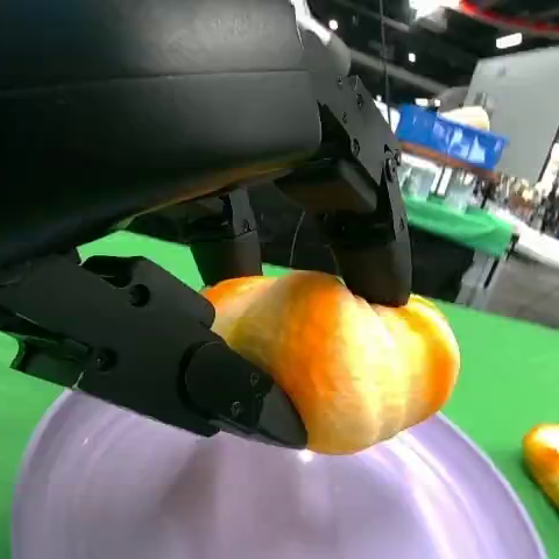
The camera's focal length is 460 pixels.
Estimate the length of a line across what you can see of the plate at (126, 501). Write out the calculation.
Real span ≈ 19.3 cm
Edges: (18, 475), (501, 475)
Span in pixels = 501 - 18 = 483 px
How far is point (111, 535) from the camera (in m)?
0.150
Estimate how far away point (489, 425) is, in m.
0.313
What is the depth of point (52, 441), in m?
0.158
